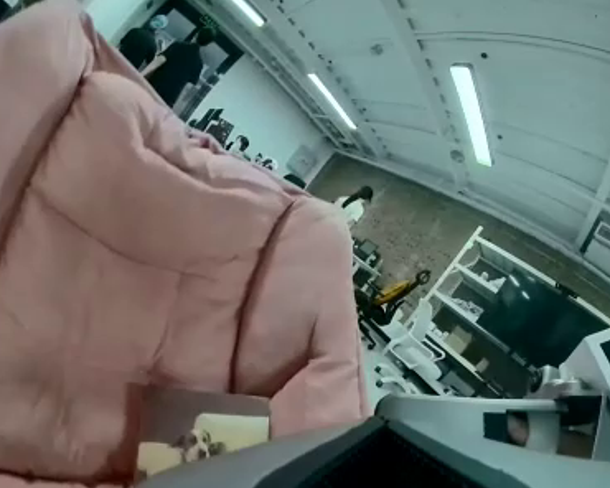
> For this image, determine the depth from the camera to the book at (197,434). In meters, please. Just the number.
0.246
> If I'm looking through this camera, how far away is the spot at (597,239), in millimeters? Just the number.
1550
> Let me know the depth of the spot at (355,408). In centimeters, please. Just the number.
30.5
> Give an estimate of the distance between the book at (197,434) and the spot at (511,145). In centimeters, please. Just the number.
350.5
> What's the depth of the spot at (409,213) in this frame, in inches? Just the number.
163.1
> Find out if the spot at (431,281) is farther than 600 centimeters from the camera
no
